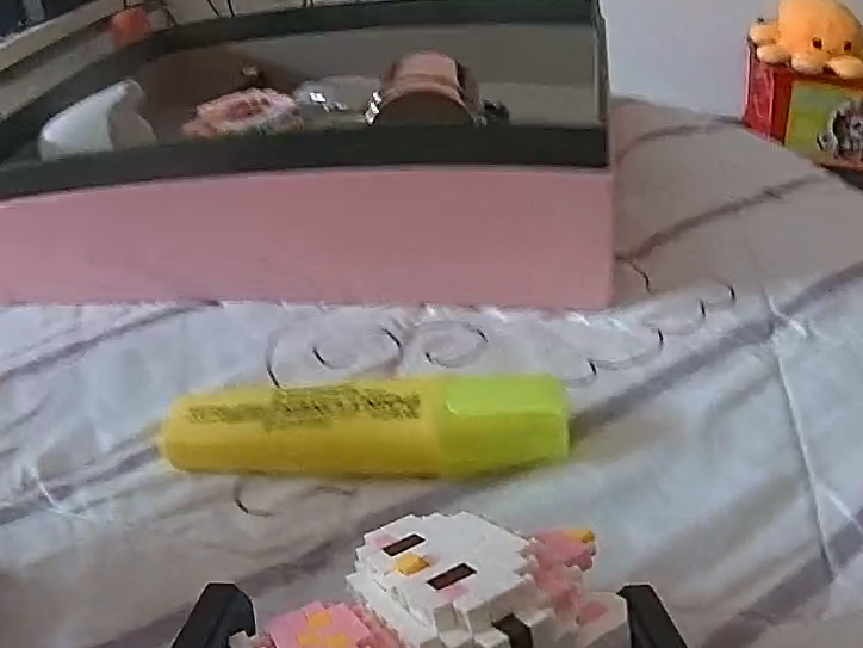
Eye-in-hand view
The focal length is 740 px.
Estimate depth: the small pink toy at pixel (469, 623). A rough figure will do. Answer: 9 centimeters.
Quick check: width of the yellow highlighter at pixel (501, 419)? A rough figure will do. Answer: 2 centimeters.
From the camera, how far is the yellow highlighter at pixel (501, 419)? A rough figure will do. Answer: 17 centimeters.
